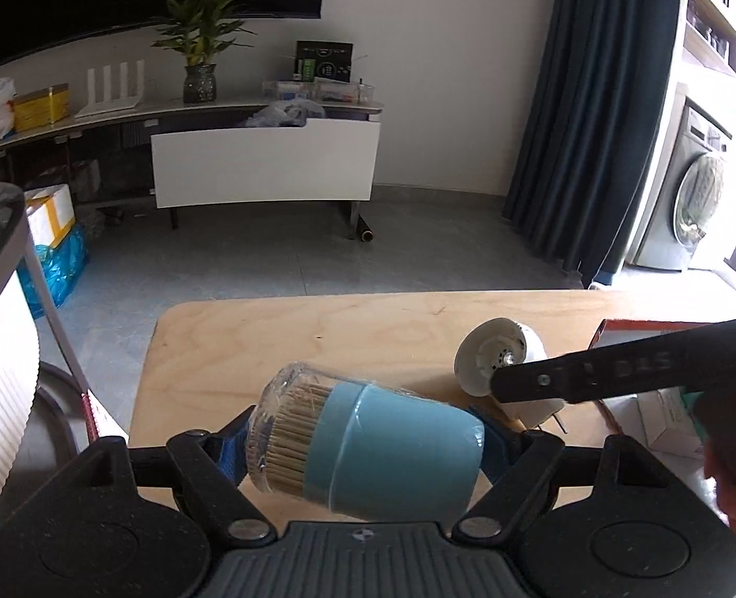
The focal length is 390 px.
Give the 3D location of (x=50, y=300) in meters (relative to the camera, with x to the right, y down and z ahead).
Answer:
(-0.459, -0.007, 0.431)

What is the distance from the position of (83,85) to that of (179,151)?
2.070 feet

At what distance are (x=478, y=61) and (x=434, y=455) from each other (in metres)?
1.560

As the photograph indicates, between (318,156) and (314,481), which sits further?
(318,156)

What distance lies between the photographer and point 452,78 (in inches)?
51.09

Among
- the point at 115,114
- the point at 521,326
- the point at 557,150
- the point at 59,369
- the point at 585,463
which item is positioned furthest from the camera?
the point at 557,150

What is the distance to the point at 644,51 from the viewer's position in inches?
30.91

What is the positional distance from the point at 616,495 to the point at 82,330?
1006mm

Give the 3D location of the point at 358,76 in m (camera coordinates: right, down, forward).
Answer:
(-0.031, -0.790, 1.236)

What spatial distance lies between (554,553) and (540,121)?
1.557 meters

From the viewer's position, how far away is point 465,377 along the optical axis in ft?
0.776

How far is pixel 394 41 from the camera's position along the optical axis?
3.864 ft

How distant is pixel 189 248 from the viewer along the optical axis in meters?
1.100

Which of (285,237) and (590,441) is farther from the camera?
(285,237)

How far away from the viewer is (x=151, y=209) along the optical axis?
1.287 meters

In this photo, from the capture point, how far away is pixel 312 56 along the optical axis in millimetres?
1108

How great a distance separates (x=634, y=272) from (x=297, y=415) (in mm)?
1798

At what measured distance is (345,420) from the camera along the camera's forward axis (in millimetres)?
102

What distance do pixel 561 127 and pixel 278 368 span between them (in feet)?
4.451

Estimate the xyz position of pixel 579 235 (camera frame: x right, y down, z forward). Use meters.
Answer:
(0.706, -0.222, 1.171)

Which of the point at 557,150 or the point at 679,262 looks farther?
the point at 679,262

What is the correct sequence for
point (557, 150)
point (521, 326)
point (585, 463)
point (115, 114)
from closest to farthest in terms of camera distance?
point (585, 463) → point (521, 326) → point (115, 114) → point (557, 150)

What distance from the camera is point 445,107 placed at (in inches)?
53.83
